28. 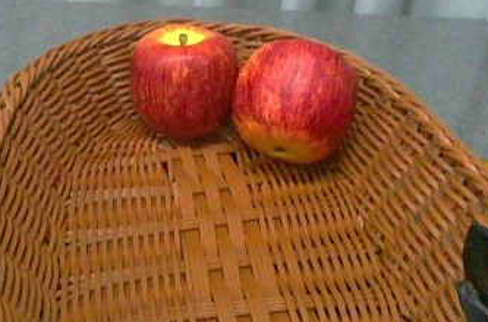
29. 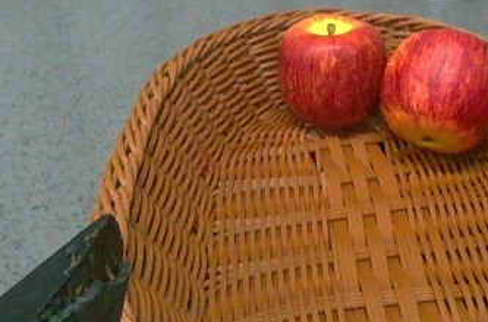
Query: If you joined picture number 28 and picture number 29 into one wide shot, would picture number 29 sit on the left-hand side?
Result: yes
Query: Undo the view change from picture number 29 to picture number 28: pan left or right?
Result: left
